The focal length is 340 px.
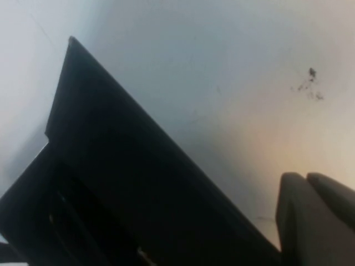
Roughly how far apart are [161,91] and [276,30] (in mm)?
71

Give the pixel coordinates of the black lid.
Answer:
[128,182]

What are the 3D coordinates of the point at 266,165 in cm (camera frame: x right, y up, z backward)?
(4.9, -1.3, -18.3)

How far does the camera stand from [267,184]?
7.27 inches

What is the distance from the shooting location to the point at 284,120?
177 millimetres

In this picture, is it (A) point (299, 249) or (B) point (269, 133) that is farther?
(B) point (269, 133)

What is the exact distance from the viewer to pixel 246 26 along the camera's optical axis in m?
0.179

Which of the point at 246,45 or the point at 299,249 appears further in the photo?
the point at 246,45

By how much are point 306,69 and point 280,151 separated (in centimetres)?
4.4

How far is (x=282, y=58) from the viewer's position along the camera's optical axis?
0.175 m

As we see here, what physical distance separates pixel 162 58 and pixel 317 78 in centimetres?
8.4

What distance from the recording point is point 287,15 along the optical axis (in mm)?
175

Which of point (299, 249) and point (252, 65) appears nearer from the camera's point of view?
point (299, 249)

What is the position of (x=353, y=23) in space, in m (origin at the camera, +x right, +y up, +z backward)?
(0.086, 0.057, -0.164)

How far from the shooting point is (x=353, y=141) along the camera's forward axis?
168 mm

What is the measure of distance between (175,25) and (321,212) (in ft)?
0.460

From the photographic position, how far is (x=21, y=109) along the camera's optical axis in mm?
234

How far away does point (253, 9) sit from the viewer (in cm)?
18.0
